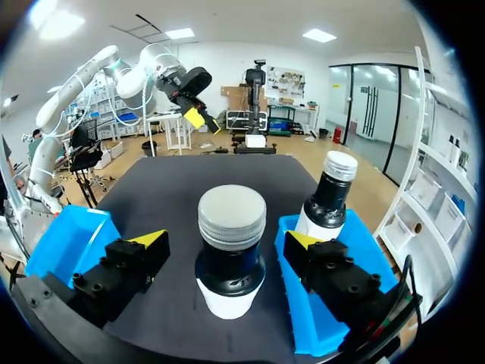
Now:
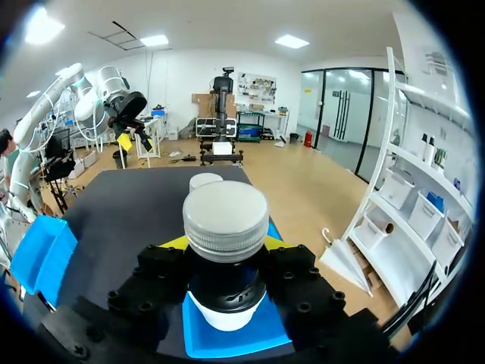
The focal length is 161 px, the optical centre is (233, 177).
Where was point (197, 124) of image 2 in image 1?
[228, 117]
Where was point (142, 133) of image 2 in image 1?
[204, 113]
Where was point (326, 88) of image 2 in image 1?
[355, 83]
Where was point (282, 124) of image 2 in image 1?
[311, 119]
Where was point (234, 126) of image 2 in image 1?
[265, 119]
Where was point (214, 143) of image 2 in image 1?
[247, 136]
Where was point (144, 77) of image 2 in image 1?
hidden
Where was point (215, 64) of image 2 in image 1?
[243, 58]
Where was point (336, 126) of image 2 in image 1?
[365, 123]
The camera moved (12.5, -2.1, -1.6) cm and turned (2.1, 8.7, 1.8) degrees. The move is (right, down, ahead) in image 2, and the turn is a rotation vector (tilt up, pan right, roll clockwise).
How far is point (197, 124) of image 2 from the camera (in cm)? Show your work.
In image 1: (228, 117)
Lens distortion: small
Without the rotation = (228, 117) rotated by (-2.1, -8.7, -1.8) degrees = (202, 123)
Disparity in x = 202 - 197 = 5 px, too small to triangulate
Depth by eye ≈ 346.1 cm
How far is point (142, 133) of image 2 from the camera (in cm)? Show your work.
In image 1: (204, 113)
Lens distortion: too large to triangulate
Depth by eye ≈ 40.1 cm
